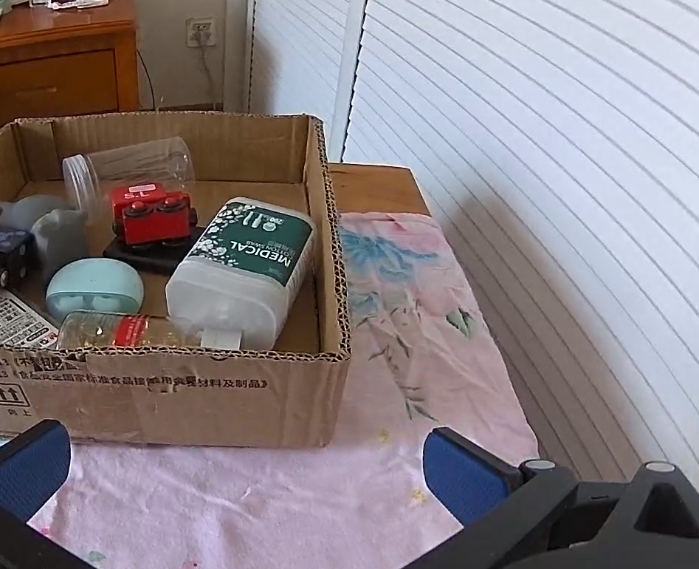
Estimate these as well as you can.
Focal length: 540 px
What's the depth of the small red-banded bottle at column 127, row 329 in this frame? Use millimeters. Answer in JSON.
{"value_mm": 249}
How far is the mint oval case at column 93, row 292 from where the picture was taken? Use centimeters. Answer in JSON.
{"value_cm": 28.9}
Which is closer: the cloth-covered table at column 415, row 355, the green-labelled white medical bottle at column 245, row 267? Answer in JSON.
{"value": "green-labelled white medical bottle"}
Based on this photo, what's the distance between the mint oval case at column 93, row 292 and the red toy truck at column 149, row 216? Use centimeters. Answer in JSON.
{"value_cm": 6.2}
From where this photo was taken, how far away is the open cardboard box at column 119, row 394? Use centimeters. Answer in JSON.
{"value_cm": 23.1}
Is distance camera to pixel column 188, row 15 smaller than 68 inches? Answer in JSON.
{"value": true}
